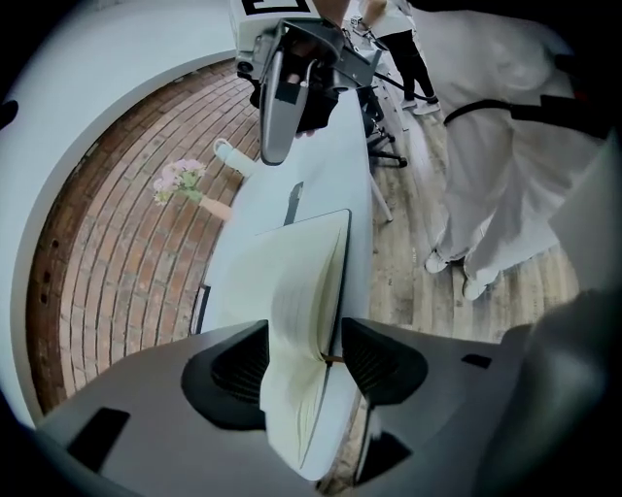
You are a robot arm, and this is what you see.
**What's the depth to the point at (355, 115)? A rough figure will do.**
24 cm from the camera.

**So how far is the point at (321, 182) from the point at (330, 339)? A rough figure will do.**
Best guess: 22 cm.

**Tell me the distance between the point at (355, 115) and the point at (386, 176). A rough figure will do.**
Somewhere around 97 cm.

